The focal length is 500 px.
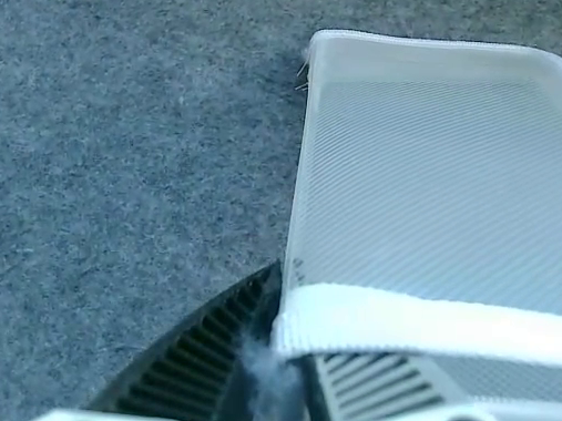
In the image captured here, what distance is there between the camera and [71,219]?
253mm

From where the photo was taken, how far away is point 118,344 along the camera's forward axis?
0.772 ft

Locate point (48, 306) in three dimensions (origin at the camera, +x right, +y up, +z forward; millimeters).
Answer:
(-109, -45, 242)

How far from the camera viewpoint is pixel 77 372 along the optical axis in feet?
0.762

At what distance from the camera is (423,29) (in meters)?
0.277

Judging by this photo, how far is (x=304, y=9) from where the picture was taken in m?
0.285

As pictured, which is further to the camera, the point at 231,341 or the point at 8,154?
the point at 8,154

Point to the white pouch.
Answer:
(441, 191)

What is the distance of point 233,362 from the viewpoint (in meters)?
0.096

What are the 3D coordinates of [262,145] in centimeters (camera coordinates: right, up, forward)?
(-1.0, 3.4, 26.0)

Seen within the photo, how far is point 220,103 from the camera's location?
0.881 ft

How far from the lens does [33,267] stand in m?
0.247

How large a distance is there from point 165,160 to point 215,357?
180 millimetres

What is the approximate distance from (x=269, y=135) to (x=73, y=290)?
0.122 meters

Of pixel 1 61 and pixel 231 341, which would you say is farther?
pixel 1 61

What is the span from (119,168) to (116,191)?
0.012 m

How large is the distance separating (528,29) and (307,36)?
0.123 meters
